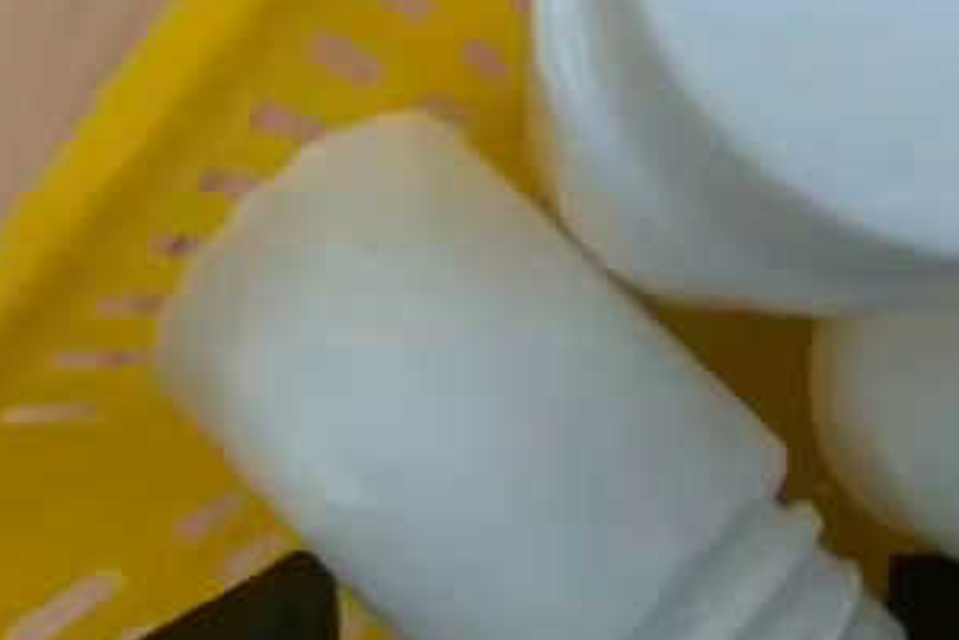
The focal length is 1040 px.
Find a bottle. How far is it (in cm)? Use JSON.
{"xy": [522, 472], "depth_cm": 8.6}
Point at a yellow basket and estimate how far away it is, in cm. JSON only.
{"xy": [17, 516], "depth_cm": 12.0}
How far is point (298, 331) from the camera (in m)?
0.087
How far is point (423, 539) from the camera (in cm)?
8.7
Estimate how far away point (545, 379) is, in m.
0.087
